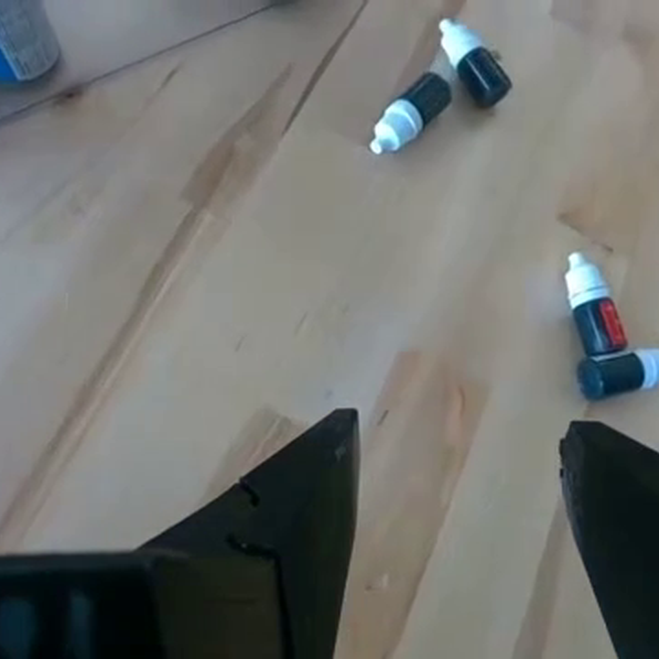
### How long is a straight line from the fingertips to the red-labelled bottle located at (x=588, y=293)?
6.8 inches

